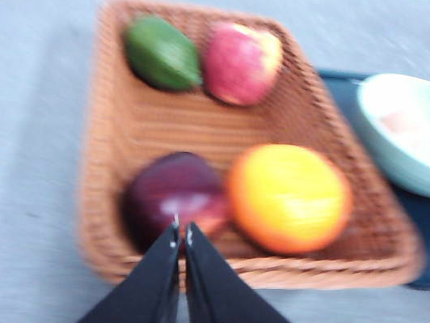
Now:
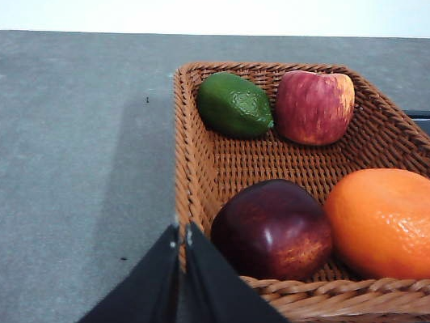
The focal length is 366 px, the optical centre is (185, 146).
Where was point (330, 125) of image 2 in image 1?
[251, 87]
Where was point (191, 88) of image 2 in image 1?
[117, 29]
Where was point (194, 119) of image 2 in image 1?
[116, 70]
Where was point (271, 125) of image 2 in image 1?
[197, 81]
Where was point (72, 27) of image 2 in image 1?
out of view
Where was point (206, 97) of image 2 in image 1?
[133, 44]
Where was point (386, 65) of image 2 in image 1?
[324, 15]
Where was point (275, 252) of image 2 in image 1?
hidden
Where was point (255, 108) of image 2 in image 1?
[182, 63]
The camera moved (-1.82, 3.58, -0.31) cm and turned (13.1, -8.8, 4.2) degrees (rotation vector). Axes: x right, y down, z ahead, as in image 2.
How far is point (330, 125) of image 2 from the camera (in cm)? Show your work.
Match in image 1: (251, 87)
Lens distortion: small
Corrected for the turn = (251, 87) rotated by (-13.1, 8.8, -4.2) degrees = (309, 164)
Disparity in y = 164 - 125 = 39 px
Pixels from centre = 164 - 146 = 18 px
Depth = (focal length * move down - pixels from centre * move ahead) / disparity = (366 * 3.58 - 18 * (-0.31)) / 39 = (1310.28 - (-5.58)) / 39 = 1315.86 / 39 = 33.7 cm
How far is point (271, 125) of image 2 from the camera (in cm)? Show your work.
Match in image 1: (197, 81)
Lens distortion: small
Corrected for the turn = (197, 81) rotated by (-13.1, 8.8, -4.2) degrees = (252, 162)
Disparity in y = 162 - 125 = 37 px
Pixels from centre = 162 - 146 = 16 px
Depth = (focal length * move down - pixels from centre * move ahead) / disparity = (366 * 3.58 - 16 * (-0.31)) / 37 = (1310.28 - (-4.96)) / 37 = 1315.24 / 37 = 35.5 cm
